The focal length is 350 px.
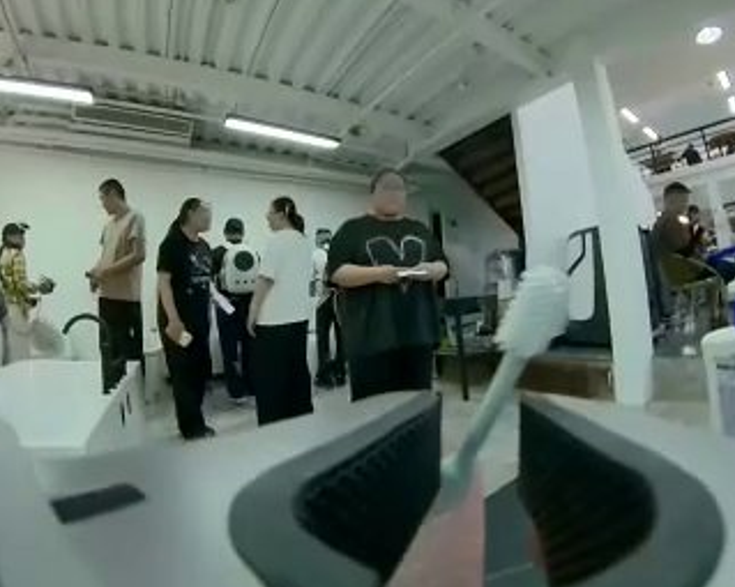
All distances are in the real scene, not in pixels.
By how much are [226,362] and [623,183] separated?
366.6 centimetres

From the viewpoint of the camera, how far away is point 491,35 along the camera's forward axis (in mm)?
1845

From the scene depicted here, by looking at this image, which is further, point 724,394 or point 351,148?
point 351,148

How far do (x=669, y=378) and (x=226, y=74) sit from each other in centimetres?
401.0

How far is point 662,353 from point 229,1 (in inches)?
143.92

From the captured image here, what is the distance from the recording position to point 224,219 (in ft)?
12.821

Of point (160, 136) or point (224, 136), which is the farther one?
point (224, 136)

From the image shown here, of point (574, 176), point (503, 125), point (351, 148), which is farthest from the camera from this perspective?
point (351, 148)

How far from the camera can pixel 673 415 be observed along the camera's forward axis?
1.447 meters

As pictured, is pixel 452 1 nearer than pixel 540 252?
Yes

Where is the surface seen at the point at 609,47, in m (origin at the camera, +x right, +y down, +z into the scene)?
(1.590, -1.710, 1.615)

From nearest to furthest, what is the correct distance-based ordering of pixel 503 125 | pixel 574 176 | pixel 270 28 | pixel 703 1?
pixel 703 1 < pixel 270 28 < pixel 574 176 < pixel 503 125

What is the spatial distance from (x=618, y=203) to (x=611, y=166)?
26.3 cm

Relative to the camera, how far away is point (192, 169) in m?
3.750

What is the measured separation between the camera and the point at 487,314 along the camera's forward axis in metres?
2.870

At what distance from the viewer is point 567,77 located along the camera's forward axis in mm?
1995

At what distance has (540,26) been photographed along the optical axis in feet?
5.931

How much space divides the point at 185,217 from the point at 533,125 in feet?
9.287

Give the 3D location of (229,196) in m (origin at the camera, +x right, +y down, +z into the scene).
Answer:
(-1.588, -1.029, 3.907)

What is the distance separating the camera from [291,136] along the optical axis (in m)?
3.122

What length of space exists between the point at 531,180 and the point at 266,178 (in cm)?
297.5

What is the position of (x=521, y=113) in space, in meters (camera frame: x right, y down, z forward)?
(1.313, -1.601, 2.597)

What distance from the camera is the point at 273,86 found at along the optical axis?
2.796 m
